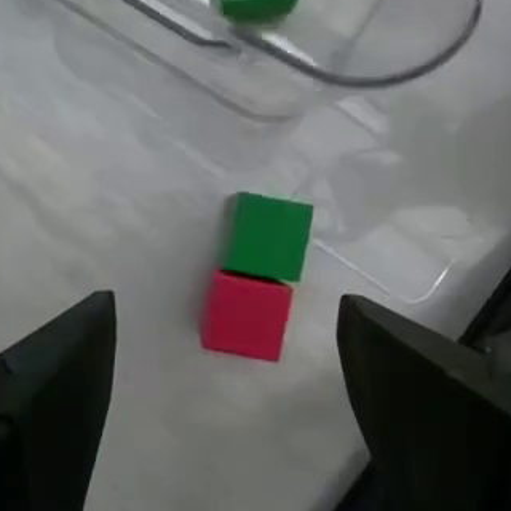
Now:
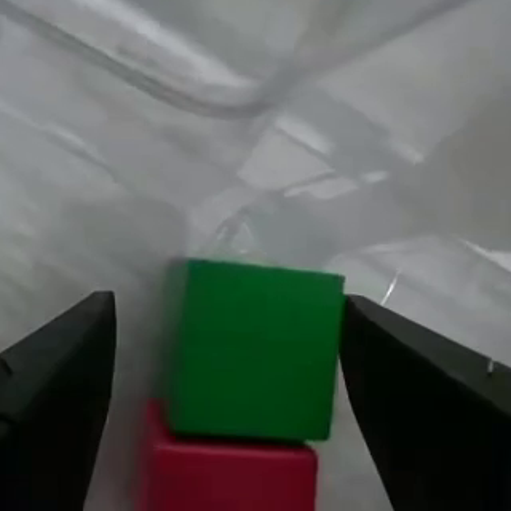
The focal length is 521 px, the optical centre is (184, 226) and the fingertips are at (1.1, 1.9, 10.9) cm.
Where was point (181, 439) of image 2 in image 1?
[228, 273]
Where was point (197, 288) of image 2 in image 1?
[243, 207]
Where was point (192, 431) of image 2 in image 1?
[233, 270]
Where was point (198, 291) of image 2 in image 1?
[243, 208]
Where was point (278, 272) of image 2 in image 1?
[284, 202]
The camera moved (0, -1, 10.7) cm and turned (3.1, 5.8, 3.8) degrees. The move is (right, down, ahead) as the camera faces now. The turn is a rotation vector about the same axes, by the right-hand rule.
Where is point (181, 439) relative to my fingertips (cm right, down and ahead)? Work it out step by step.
In image 1: (228, 273)
Lens distortion: small
Corrected for the turn = (228, 273) rotated by (-3.1, -5.8, -3.8) degrees = (179, 300)
Shift in y = 300 - 439 = -139 px
Pixels from centre = 300 - 226 = 74 px
Depth = (focal length * move down - pixels from centre * move ahead) / shift = (521 * (-1) - 74 * 10.7) / (-139) = (-521 - 791.8) / (-139) = -1312.8 / (-139) = 9.4 cm
Right of the camera = (x - centre x) * depth / focal length = (181 - 184) * 9.4 / 521 = -0.1 cm
Down from the camera = (y - centre y) * depth / focal length = (439 - 226) * 9.4 / 521 = 3.8 cm
From the fingertips = (right, down, depth) - fingertips = (-0.1, 3.8, 9.4) - (1.1, 1.9, 10.9) = (-1.2, 1.9, -1.5) cm
Between the fingers? maybe
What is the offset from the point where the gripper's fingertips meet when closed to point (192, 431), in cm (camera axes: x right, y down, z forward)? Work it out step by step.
In image 1: (233, 270)
Lens distortion: small
Corrected for the turn = (233, 270) rotated by (-3.1, -5.8, -3.8) degrees = (184, 297)
Shift in y = 297 - 431 = -134 px
Pixels from centre = 297 - 226 = 71 px
Depth = (focal length * move down - pixels from centre * move ahead) / shift = (521 * (-1) - 71 * 10.7) / (-134) = (-521 - 759.7) / (-134) = -1280.7 / (-134) = 9.6 cm
Right of the camera = (x - centre x) * depth / focal length = (192 - 184) * 9.6 / 521 = 0.1 cm
Down from the camera = (y - centre y) * depth / focal length = (431 - 226) * 9.6 / 521 = 3.8 cm
From the fingertips = (right, down, depth) - fingertips = (0.1, 3.8, 9.6) - (1.1, 1.9, 10.9) = (-1.0, 1.9, -1.3) cm
Between the fingers? maybe
